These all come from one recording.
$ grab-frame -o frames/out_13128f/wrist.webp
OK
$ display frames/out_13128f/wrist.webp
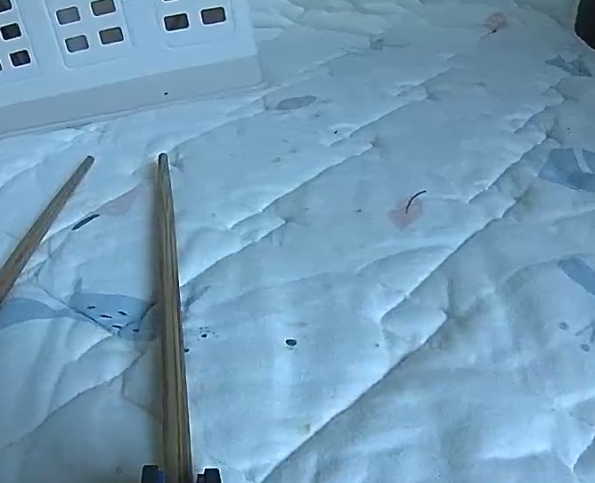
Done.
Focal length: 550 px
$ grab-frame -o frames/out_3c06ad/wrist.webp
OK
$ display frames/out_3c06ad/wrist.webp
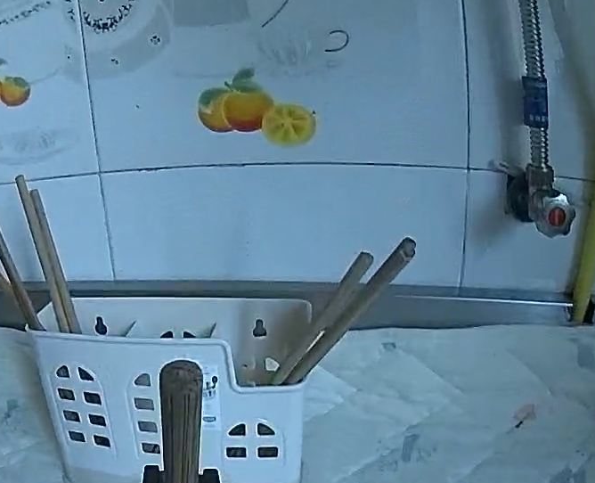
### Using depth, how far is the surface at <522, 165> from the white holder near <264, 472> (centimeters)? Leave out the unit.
33.6

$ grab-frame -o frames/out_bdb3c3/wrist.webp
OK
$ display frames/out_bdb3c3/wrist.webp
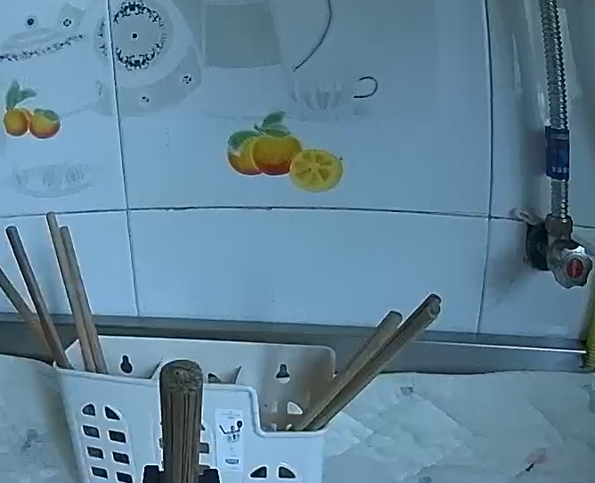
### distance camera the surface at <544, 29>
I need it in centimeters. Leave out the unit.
38.9

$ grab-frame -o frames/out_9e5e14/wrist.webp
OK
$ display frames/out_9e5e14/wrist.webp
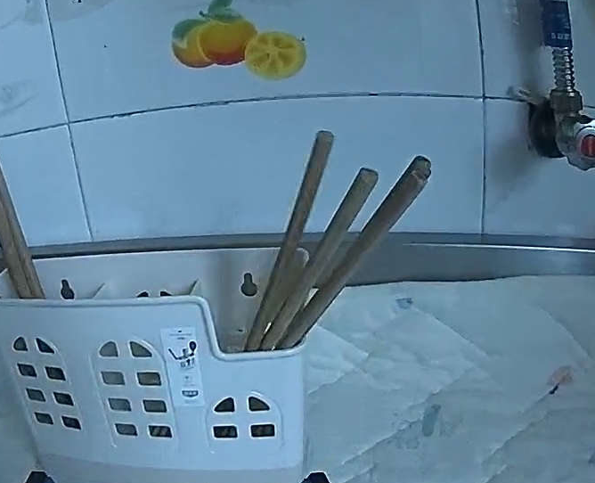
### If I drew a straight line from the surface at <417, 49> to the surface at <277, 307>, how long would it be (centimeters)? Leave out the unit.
22.6

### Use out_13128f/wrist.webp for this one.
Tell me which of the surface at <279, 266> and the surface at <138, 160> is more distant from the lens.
surface at <138, 160>

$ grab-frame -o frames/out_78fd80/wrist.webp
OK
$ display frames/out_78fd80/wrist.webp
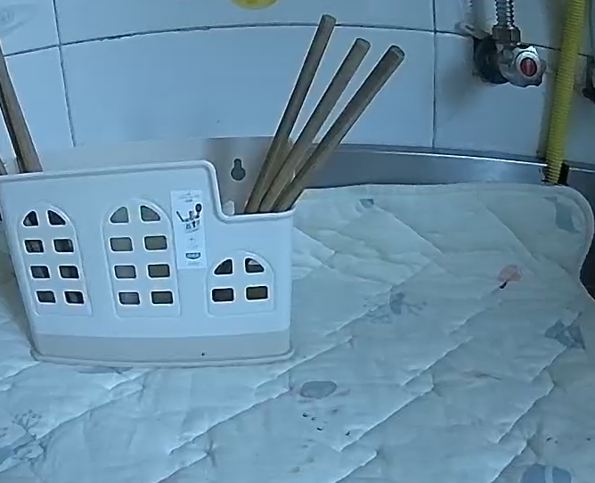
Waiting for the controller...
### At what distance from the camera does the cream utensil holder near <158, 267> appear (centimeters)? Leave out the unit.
33.6

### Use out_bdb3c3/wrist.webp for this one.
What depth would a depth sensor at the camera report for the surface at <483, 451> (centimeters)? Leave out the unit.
47.0

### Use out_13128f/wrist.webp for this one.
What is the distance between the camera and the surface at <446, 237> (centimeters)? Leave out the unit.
19.6

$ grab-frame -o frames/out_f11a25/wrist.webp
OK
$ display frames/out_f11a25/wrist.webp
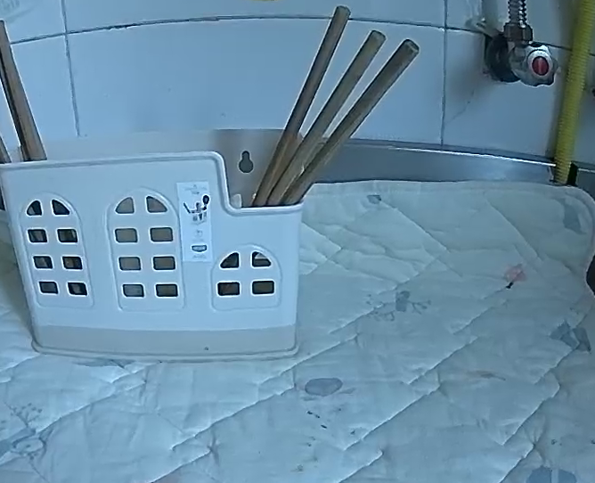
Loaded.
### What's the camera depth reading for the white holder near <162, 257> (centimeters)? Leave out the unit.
33.1

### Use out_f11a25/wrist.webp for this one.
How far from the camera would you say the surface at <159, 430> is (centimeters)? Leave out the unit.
28.9

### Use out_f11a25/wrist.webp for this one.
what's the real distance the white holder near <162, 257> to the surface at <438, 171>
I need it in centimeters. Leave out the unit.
26.4

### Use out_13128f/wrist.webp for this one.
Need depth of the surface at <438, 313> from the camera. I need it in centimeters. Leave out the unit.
16.4

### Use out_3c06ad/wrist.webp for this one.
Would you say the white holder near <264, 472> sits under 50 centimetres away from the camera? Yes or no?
Yes

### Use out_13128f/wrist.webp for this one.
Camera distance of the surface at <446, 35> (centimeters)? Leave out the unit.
42.1

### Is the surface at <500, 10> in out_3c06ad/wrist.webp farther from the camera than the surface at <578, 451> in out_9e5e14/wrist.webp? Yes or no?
Yes

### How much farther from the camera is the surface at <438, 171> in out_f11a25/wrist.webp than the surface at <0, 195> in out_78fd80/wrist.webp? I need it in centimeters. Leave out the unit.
16.0

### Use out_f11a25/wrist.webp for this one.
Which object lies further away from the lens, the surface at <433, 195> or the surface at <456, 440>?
surface at <433, 195>

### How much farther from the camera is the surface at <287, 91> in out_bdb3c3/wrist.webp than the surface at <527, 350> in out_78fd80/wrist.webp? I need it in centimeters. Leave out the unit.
7.0

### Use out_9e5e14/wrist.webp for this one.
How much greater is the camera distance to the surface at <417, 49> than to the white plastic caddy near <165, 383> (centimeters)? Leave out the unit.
9.7

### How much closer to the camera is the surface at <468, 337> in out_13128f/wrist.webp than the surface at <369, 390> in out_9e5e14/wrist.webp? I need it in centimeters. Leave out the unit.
26.2

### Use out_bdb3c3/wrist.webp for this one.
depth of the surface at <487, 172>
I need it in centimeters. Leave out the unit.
46.1

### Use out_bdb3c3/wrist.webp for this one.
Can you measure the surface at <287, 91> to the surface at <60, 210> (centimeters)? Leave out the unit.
24.7

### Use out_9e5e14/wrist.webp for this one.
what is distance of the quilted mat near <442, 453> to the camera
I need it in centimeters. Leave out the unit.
35.0

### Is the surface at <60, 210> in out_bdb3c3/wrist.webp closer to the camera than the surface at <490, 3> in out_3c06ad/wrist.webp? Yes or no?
No

